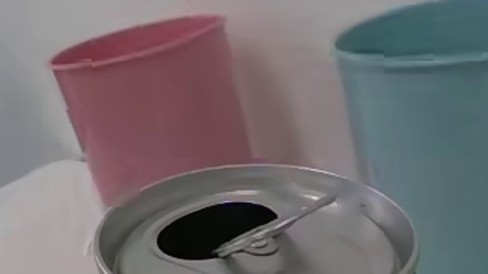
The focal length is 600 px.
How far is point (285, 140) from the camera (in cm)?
61.9
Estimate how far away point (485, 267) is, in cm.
32.8
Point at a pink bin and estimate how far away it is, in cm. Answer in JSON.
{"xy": [133, 108], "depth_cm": 48.2}
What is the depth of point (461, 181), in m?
0.311
